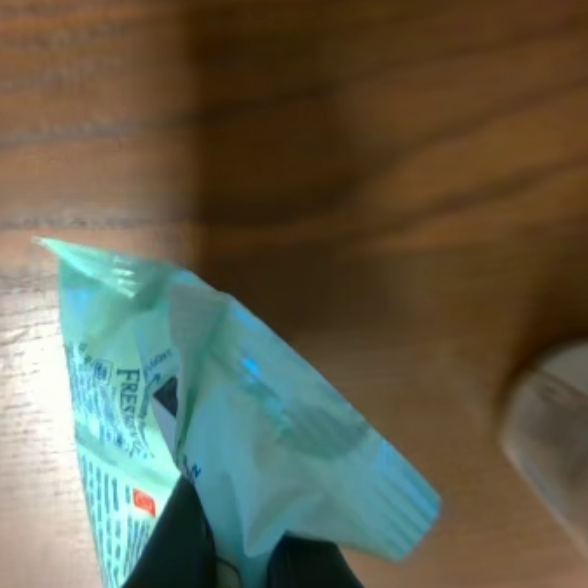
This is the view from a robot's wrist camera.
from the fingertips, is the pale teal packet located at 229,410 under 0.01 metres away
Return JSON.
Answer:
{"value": false}
